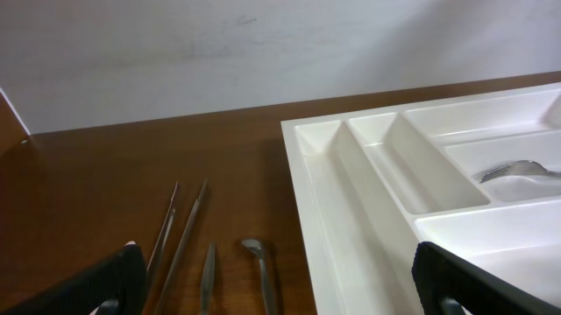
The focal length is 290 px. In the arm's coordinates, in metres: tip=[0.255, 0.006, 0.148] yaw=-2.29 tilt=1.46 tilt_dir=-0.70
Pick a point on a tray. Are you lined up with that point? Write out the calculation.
Tray: pixel (387, 161)
Where the gripper would land if lowered vertically: below the image
Error right in the image ≈ 0.132 m
Error up in the image ≈ 0.274 m
Image right, in the arm's axes = (cos(yaw), sin(yaw)) = (cos(-2.29), sin(-2.29)) = (-0.659, -0.752)
Image up, in the arm's axes = (-sin(yaw), cos(yaw)) = (0.752, -0.659)
Move = error right × image right + error up × image up = 0.132 × (-0.659, -0.752) + 0.274 × (0.752, -0.659) = (0.119, -0.280) m
Goal = tip + move = (0.255, 0.006) + (0.119, -0.280) = (0.374, -0.274) m
Distance to move = √(0.119² + (-0.280)²) = 0.304 m
Lined up (within 0.02 m)? 0.304 ≥ 0.02, so no
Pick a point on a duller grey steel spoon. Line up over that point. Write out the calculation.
Duller grey steel spoon: pixel (254, 245)
Where the gripper would land if lowered vertically: below the image
Error right in the image ≈ -0.045 m
Error up in the image ≈ 0.140 m
Image right, in the arm's axes = (cos(yaw), sin(yaw)) = (cos(-2.29), sin(-2.29)) = (-0.659, -0.752)
Image up, in the arm's axes = (-sin(yaw), cos(yaw)) = (0.752, -0.659)
Move = error right × image right + error up × image up = -0.045 × (-0.659, -0.752) + 0.140 × (0.752, -0.659) = (0.135, -0.058) m
Goal = tip + move = (0.255, 0.006) + (0.135, -0.058) = (0.390, -0.052) m
Distance to move = √(0.135² + (-0.058)²) = 0.147 m
Lined up to begin with (within 0.02 m)? 0.147 ≥ 0.02, so no
